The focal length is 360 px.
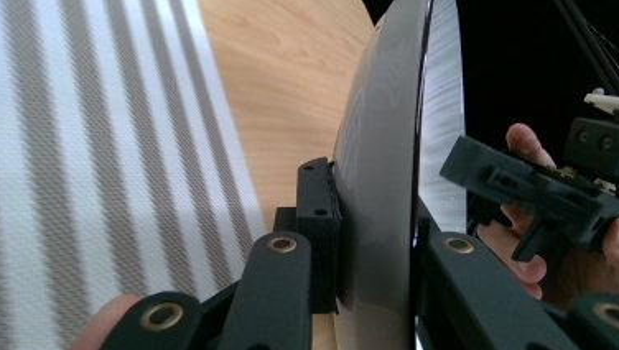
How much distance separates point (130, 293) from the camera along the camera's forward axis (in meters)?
0.144

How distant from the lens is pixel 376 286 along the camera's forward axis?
0.075 m

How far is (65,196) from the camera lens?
138 millimetres

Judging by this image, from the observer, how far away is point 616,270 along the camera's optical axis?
199 millimetres

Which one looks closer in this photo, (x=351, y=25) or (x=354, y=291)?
(x=354, y=291)

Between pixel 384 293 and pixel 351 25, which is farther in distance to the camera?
pixel 351 25

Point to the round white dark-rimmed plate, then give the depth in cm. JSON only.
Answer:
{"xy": [379, 161], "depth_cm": 7.8}

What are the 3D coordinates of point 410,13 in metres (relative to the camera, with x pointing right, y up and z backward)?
(0.025, 0.039, -0.085)

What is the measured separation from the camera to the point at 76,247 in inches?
5.31

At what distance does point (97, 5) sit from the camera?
0.607ft

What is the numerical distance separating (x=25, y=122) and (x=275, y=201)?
140 mm

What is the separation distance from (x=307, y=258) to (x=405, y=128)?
3.3cm

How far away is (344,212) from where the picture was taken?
0.281 ft

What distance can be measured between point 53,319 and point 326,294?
99mm

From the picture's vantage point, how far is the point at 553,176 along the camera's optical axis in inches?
8.66

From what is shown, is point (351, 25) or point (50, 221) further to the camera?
point (351, 25)

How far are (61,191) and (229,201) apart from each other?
85mm

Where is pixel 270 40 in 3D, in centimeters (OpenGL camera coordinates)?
(-3.5, 12.4, -32.5)
